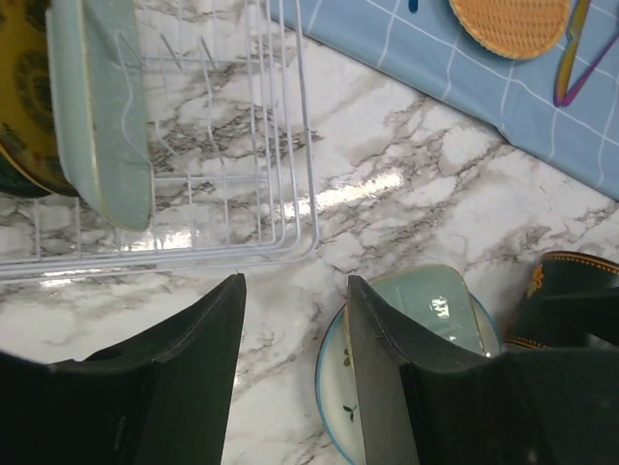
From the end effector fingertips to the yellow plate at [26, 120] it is 216 millimeters.
